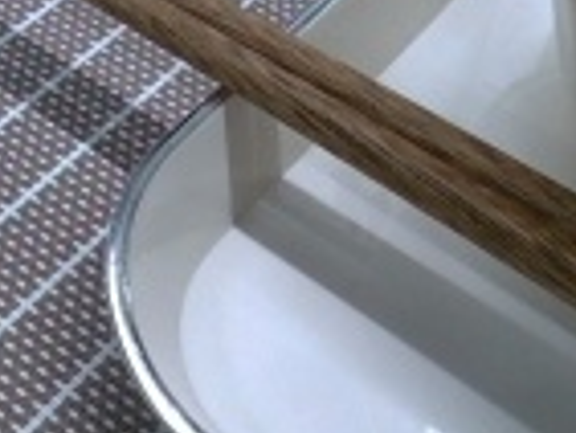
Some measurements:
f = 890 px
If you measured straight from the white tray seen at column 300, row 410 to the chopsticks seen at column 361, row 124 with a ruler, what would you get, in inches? 1.4 inches
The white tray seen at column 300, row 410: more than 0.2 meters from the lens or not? no
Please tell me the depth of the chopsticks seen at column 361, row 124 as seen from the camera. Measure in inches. 4.4 inches
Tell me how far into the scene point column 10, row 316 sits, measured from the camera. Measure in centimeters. 11.4 centimeters
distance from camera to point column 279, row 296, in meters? 0.119 meters
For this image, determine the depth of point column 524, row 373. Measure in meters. 0.118 meters
